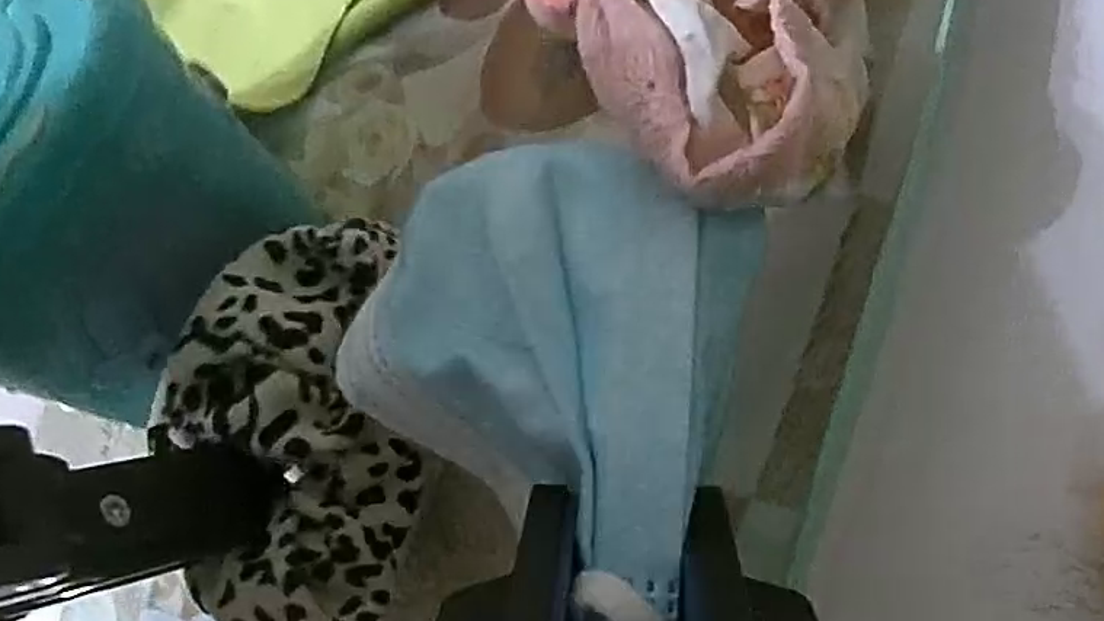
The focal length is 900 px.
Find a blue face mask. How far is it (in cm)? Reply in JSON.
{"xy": [553, 325], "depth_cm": 11.7}
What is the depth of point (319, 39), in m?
0.226
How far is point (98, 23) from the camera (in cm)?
13.1
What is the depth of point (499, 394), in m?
0.119
